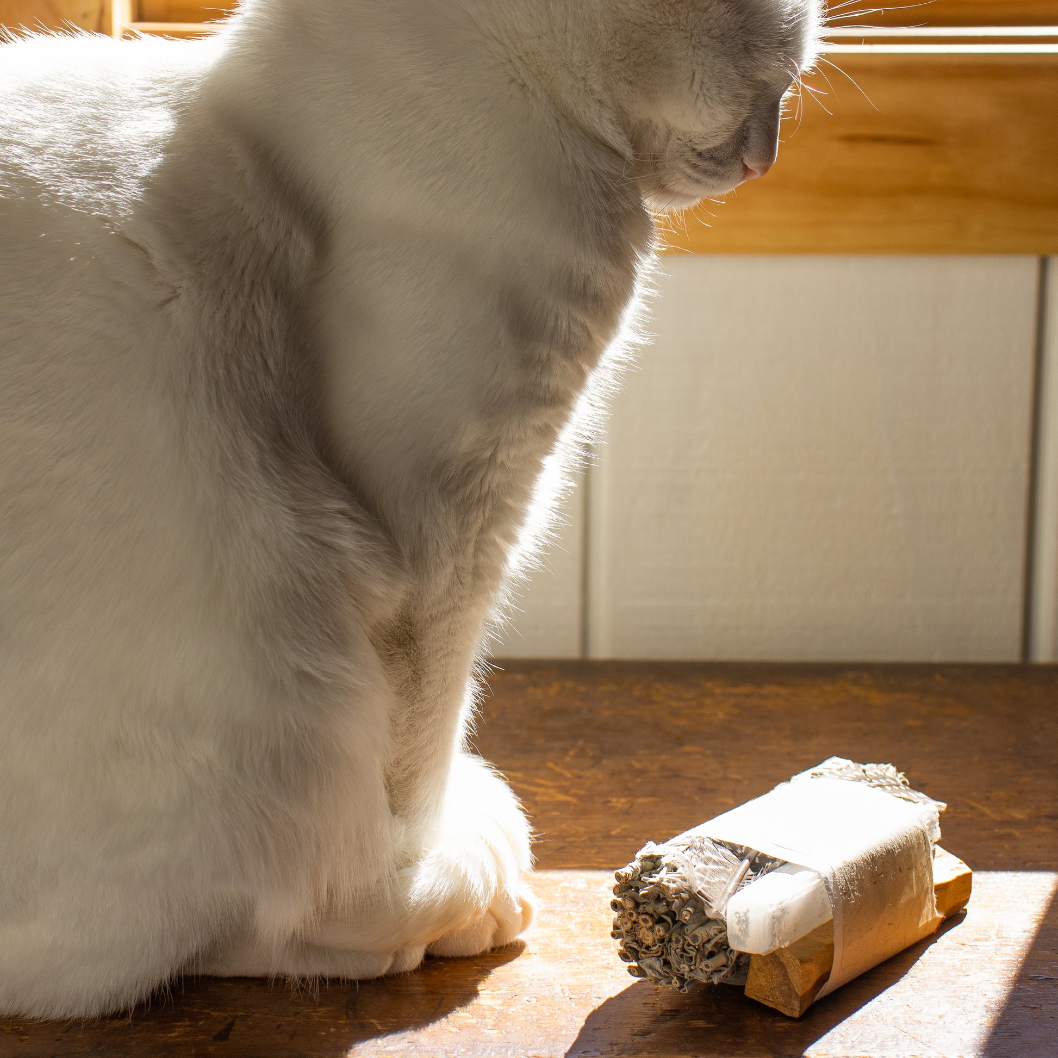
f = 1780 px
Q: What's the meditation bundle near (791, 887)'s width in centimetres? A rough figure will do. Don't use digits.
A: six centimetres
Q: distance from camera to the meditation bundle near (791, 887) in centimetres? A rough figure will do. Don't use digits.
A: forty-nine centimetres
